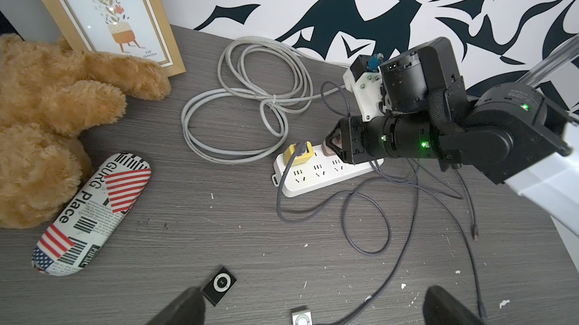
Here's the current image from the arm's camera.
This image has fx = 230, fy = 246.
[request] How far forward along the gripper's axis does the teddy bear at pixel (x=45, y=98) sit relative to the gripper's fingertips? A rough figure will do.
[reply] 9 inches
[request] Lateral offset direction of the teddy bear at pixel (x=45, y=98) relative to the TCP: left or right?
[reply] Left
